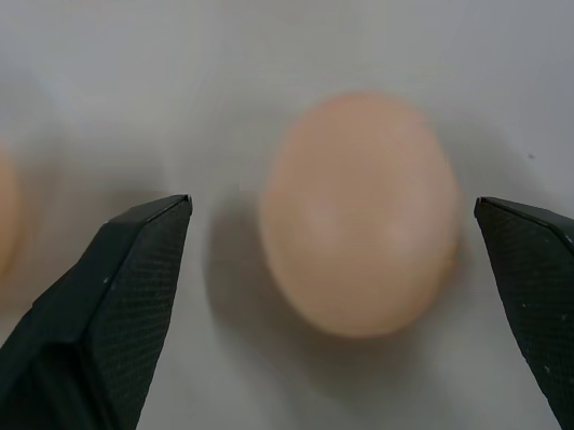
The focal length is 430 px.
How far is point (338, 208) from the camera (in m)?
0.089
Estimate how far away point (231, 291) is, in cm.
9.9
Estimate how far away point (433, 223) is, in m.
0.090
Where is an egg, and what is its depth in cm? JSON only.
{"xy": [359, 203], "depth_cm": 8.9}
